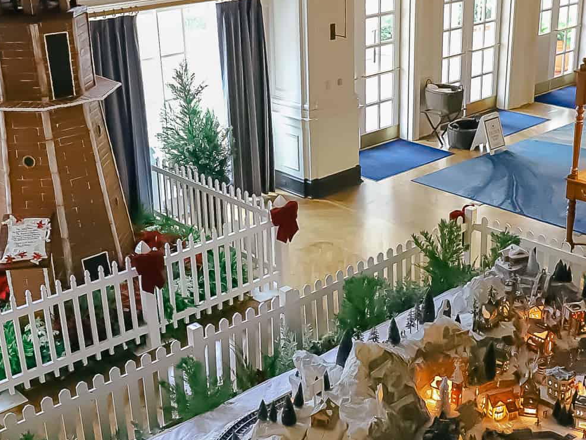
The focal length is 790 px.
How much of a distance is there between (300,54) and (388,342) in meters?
5.07

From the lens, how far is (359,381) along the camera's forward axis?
3.71 m

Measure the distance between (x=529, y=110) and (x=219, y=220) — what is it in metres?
6.64

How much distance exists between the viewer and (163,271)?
5869 mm

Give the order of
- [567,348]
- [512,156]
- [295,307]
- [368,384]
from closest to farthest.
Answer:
[368,384]
[567,348]
[295,307]
[512,156]

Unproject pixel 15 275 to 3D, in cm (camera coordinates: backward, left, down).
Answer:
(-612, 213, 43)

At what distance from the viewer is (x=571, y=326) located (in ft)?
14.7

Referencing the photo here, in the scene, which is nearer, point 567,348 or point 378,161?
point 567,348

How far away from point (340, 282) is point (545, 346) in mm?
1604

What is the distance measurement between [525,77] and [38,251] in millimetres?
8454

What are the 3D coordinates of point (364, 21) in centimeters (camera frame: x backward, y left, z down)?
(-971, -88, -245)

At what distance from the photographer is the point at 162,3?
24.7 ft

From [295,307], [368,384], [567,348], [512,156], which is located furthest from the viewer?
[512,156]

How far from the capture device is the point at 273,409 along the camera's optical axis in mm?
3619

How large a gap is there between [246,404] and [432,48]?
7191 millimetres

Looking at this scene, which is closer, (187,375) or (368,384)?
(368,384)

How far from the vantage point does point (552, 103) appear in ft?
40.4

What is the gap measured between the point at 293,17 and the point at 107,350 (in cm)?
419

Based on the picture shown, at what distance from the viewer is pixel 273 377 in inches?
196

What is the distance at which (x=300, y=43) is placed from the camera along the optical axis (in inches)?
336

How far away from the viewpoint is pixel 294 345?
5.26m

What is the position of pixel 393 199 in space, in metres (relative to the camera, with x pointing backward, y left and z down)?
(-8.95, -1.14, -0.24)

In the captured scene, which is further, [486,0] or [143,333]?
[486,0]
